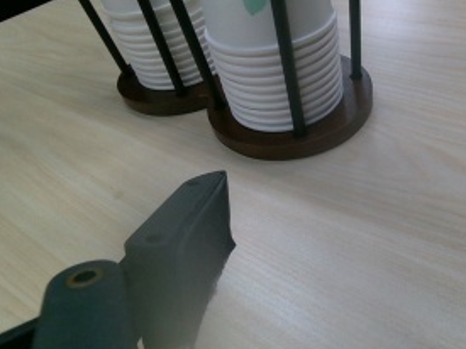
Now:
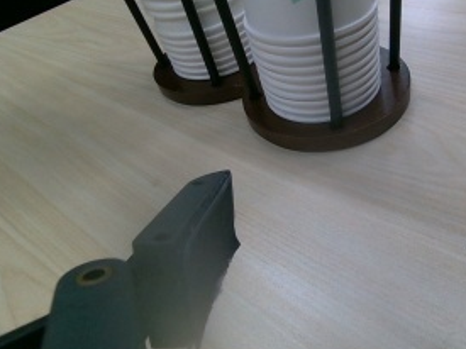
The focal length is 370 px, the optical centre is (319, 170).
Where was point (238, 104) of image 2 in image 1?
[202, 114]
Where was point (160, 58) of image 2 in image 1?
[124, 69]
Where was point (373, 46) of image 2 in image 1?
[333, 56]
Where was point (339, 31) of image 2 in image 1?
[298, 41]
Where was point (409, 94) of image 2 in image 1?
[371, 101]
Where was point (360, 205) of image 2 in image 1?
[322, 212]
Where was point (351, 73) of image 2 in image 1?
[312, 83]
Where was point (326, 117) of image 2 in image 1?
[289, 126]
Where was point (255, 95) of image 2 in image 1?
[219, 105]
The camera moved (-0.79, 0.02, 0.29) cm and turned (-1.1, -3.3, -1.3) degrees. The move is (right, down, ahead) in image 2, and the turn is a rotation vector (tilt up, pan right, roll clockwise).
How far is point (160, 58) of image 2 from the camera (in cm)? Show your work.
In image 1: (124, 69)
Lens distortion: small
Without the rotation = (124, 69) rotated by (1.1, 3.3, 1.3) degrees = (152, 60)
Parallax in x = 152 - 160 = -8 px, too small to triangulate
Estimated depth: about 28.2 cm
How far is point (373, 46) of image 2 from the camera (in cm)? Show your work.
In image 1: (333, 56)
Lens distortion: small
Without the rotation = (333, 56) rotated by (1.1, 3.3, 1.3) degrees = (357, 48)
Parallax in x = 357 - 373 = -16 px
Pixels from centre = 357 - 319 = 38 px
Depth = (focal length * move right - pixels from centre * move ahead) / parallax = (370 * (-0.79) - 38 * 0.29) / (-16) = (-292.3 - 11.02) / (-16) = -303.32 / (-16) = 19.0 cm
